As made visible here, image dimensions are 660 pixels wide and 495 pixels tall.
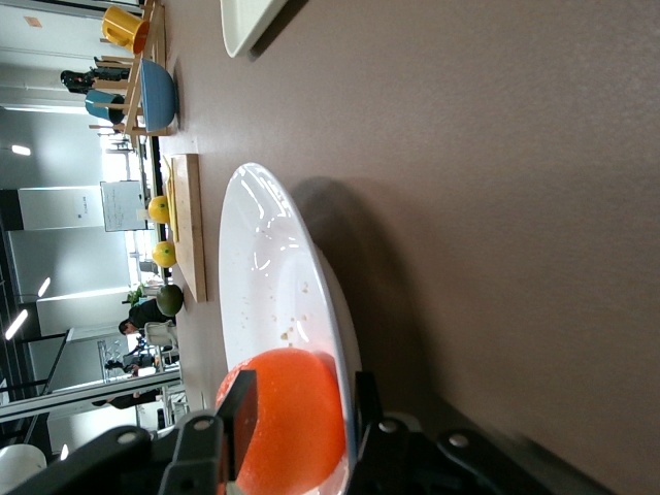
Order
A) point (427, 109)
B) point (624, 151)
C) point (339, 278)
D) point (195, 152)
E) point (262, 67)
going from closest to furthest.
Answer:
point (624, 151), point (427, 109), point (339, 278), point (262, 67), point (195, 152)

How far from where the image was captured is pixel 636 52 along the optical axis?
0.078m

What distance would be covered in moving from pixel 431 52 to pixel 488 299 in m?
0.081

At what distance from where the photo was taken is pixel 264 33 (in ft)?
0.903

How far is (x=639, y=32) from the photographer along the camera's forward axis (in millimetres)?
77

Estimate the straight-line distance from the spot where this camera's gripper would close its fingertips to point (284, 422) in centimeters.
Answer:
2.2

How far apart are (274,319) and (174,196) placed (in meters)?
0.613

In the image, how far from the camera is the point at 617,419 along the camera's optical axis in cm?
8.7

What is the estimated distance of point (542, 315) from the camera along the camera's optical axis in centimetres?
10.1

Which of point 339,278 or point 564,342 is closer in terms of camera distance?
point 564,342

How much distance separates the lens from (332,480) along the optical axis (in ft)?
0.605

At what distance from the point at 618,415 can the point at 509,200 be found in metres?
0.056

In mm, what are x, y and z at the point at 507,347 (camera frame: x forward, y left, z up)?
(112, -49, -28)

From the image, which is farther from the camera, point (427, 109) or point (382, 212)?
point (382, 212)

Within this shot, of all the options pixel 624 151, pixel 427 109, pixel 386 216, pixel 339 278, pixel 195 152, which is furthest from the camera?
pixel 195 152

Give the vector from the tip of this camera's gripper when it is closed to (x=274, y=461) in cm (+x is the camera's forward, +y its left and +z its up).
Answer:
(0.7, 1.4, -3.2)

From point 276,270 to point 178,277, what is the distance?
914mm

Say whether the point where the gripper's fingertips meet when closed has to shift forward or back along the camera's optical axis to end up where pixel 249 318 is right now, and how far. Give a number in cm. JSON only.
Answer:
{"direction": "forward", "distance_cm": 14.1}

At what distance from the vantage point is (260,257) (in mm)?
274

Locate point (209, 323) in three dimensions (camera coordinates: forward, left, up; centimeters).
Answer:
(64.2, 19.8, -11.9)

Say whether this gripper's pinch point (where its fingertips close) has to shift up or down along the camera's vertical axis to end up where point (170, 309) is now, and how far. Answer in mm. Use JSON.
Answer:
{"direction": "down", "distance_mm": 98}

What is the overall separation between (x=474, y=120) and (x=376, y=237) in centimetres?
6.7

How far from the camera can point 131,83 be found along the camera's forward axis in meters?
0.929

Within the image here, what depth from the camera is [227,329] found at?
32.2 cm

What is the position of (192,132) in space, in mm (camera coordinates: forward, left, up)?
(618, 218, 181)

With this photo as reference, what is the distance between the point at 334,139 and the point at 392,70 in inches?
2.10
